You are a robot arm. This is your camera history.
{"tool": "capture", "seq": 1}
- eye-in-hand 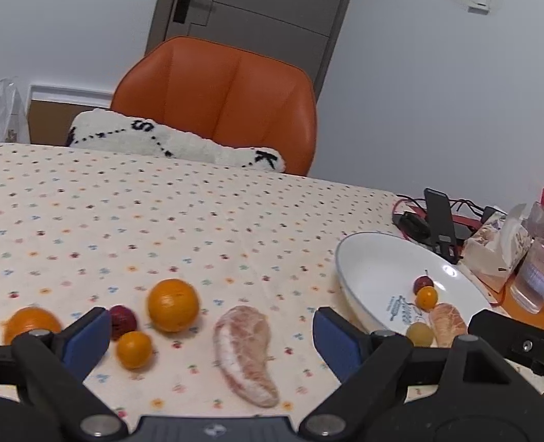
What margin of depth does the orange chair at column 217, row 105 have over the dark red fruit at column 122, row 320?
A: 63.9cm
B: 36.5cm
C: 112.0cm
A
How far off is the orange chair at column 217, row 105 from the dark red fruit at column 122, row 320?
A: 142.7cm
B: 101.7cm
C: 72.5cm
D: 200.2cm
C
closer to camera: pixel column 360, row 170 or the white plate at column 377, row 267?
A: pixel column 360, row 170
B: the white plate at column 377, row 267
B
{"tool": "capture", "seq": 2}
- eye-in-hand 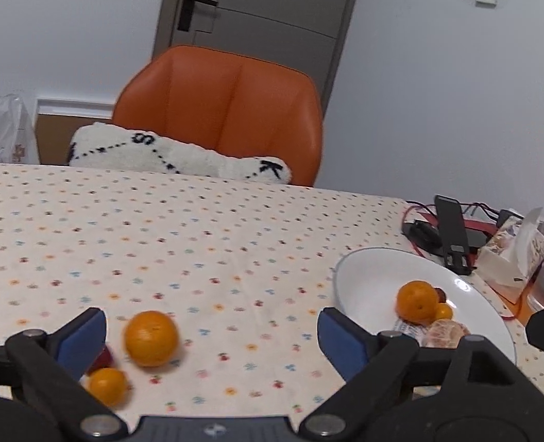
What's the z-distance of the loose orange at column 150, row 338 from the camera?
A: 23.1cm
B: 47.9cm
A
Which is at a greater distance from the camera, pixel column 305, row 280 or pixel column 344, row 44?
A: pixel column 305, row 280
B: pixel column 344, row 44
B
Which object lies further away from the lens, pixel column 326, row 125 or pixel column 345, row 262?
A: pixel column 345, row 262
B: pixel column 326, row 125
B
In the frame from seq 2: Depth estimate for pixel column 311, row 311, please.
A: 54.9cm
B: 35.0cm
B
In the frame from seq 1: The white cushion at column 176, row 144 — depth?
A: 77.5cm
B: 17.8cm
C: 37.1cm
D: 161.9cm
A
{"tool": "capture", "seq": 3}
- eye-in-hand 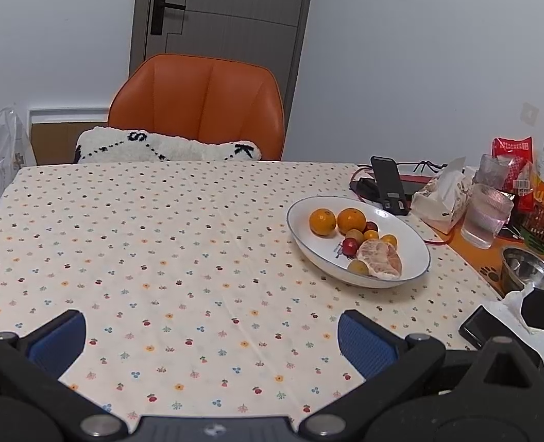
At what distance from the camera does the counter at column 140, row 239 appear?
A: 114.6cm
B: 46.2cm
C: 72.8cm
B
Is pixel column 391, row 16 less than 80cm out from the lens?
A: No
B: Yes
A
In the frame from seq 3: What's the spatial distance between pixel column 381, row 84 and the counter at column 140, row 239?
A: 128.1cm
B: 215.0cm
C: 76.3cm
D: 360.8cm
A
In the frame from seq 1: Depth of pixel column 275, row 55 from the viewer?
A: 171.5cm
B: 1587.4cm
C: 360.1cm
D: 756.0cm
A
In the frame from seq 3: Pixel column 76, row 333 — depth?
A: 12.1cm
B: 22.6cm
A
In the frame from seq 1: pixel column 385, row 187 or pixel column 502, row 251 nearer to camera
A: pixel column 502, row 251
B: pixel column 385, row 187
A
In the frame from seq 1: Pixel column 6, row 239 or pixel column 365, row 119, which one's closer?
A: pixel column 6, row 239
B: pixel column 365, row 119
A
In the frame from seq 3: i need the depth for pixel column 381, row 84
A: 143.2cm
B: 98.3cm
A
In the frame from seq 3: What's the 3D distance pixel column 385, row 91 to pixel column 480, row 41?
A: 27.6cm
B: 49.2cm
B
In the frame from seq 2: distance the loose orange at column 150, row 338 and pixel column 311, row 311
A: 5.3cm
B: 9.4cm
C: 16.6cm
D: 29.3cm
C
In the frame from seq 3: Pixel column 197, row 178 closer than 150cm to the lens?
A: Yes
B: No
A
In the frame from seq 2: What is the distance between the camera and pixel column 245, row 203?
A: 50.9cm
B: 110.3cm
A
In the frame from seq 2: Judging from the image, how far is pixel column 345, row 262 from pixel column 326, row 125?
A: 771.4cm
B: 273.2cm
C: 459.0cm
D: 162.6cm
D
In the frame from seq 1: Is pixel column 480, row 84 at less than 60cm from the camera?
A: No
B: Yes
A
